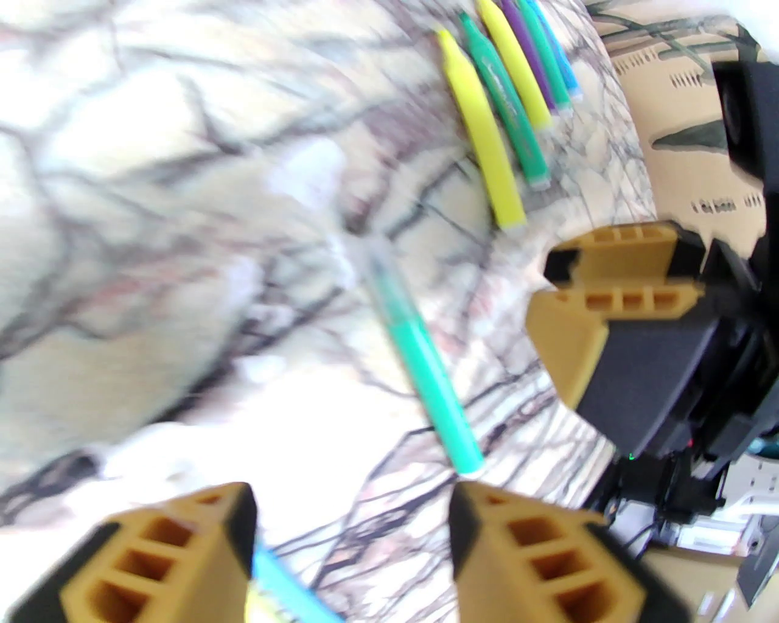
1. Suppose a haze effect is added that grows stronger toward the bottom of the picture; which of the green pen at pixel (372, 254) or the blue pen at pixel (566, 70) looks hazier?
the green pen
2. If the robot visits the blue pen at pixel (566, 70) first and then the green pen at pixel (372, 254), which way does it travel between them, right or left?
left
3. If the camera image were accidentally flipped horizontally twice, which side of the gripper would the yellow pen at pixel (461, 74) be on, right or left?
right
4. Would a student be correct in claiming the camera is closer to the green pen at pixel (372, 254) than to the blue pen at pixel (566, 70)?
yes
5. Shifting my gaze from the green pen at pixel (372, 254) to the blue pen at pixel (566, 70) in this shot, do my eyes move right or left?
right
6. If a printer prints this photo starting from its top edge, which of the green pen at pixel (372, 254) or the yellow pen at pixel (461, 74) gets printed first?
the yellow pen
